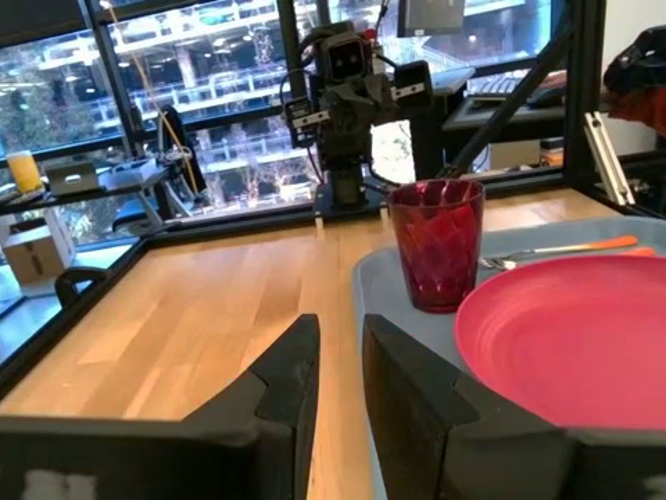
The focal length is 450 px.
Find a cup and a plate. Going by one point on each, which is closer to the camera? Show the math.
Cup: pixel (439, 252), depth ≈ 42.4 cm
Plate: pixel (595, 335), depth ≈ 35.9 cm
Compare the depths: 35.9 < 42.4
Answer: plate
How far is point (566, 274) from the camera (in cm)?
43.1
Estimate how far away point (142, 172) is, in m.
1.982
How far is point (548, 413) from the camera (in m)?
0.292
